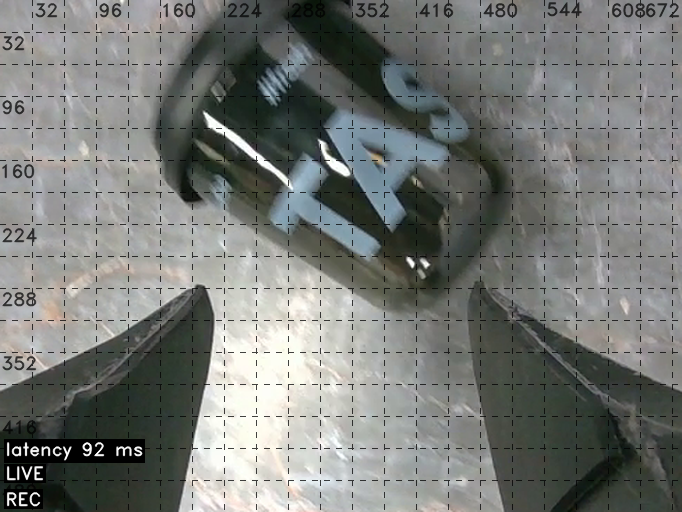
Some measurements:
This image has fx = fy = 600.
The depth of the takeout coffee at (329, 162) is 0.170m.
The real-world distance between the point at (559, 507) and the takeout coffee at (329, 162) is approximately 0.108m.
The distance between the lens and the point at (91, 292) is 0.275m.
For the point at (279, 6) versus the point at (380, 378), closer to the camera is the point at (279, 6).
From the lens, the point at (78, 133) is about 0.281m away.
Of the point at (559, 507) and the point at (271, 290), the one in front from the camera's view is the point at (559, 507).
